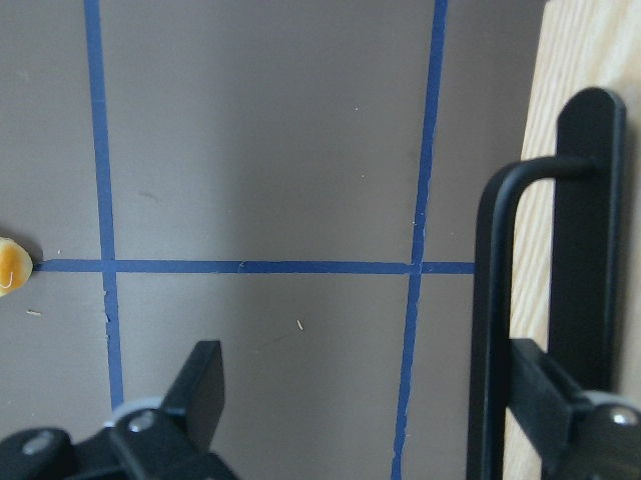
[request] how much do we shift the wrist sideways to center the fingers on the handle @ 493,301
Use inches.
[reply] 1.4 to the right
